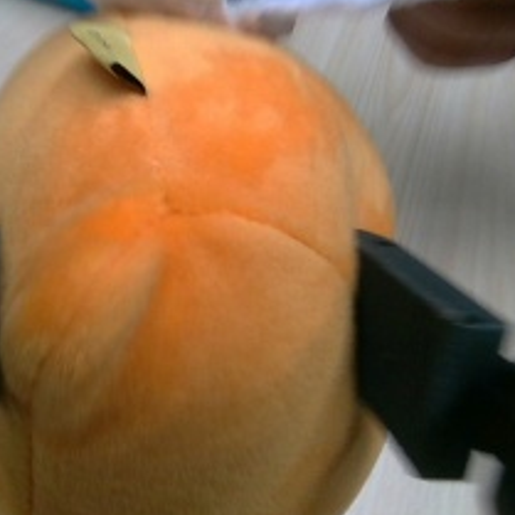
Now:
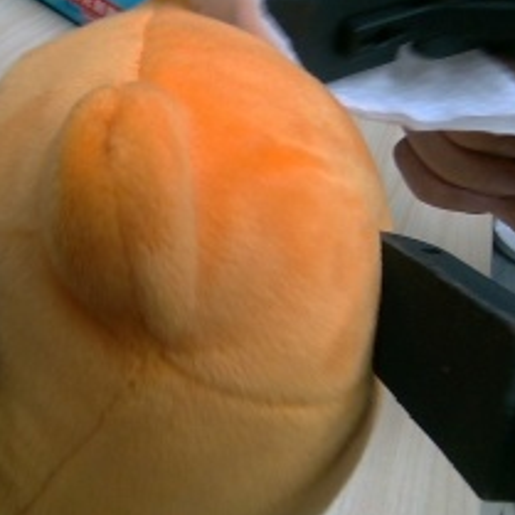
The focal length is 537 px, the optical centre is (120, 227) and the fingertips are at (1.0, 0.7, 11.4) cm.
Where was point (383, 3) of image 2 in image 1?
out of view
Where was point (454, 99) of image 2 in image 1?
out of view
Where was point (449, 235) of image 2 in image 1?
[477, 115]
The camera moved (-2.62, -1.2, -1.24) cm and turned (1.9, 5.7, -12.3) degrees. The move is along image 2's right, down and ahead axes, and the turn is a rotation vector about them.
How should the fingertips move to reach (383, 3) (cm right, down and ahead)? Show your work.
Match in image 1: out of view, so can't triangulate
Estimated depth ≈ 12.0 cm
Right of the camera = (x − centre x) × depth ÷ focal length = (383 − 120) × 12.0 ÷ 537 = 5.9 cm
Down from the camera = (y − centre y) × depth ÷ focal length = (3 − 227) × 12.0 ÷ 537 = -5.0 cm
Offset = (right, down, depth) − fingertips = (5.9, -5.0, 12.0) − (1.0, 0.7, 11.4) = (4.9, -5.7, 0.6) cm
Between the fingers? no
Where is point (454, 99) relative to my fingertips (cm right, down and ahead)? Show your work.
Match in image 1: out of view, so can't triangulate
Estimated depth ≈ 12.4 cm
Right of the camera = (x − centre x) × depth ÷ focal length = (454 − 120) × 12.4 ÷ 537 = 7.7 cm
Down from the camera = (y − centre y) × depth ÷ focal length = (99 − 227) × 12.4 ÷ 537 = -3.0 cm
Offset = (right, down, depth) − fingertips = (7.7, -3.0, 12.4) − (1.0, 0.7, 11.4) = (6.7, -3.7, 1.0) cm
Between the fingers? no
